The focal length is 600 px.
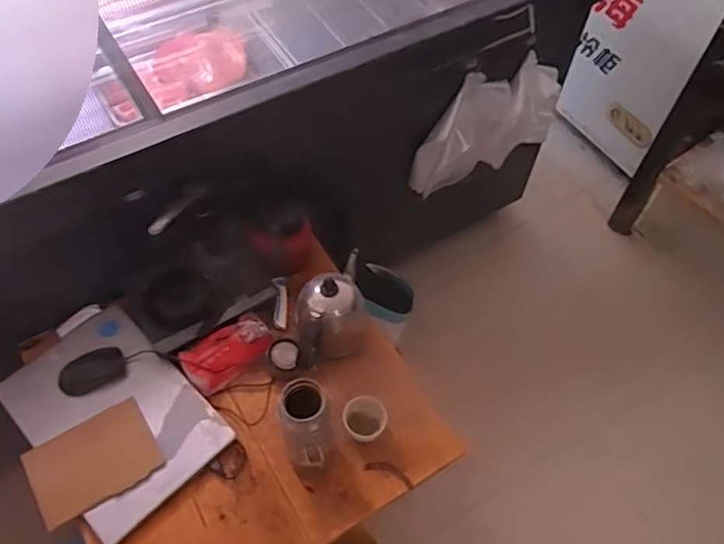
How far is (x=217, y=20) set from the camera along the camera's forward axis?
1.604 meters

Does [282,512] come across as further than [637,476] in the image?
No

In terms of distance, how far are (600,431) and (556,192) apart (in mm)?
881

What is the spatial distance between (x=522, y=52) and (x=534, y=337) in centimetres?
83.4

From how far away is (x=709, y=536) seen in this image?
59.39 inches

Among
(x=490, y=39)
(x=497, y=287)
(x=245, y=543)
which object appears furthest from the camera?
(x=497, y=287)

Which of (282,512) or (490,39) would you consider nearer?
(282,512)

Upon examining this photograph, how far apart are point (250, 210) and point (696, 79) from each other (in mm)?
1182

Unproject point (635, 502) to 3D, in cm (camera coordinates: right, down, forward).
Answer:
(69.7, 58.8, 153.0)

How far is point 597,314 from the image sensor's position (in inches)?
71.99

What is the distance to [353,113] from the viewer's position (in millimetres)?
1126

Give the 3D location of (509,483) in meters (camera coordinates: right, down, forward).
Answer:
(0.385, 0.554, 1.569)

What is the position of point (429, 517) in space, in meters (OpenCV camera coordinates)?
(0.176, 0.643, 1.573)

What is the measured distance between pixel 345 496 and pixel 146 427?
35.1 cm

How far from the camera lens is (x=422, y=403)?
107.5 cm

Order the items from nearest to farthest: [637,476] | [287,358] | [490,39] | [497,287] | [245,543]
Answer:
[245,543] → [287,358] → [490,39] → [637,476] → [497,287]

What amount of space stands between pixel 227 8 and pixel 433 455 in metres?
1.278

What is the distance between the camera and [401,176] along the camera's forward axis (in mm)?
1377

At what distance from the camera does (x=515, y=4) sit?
1.211 m

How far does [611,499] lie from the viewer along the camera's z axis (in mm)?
1536

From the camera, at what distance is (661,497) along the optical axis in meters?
1.543

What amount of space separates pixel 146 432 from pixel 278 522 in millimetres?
266

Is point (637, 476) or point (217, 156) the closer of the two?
point (217, 156)
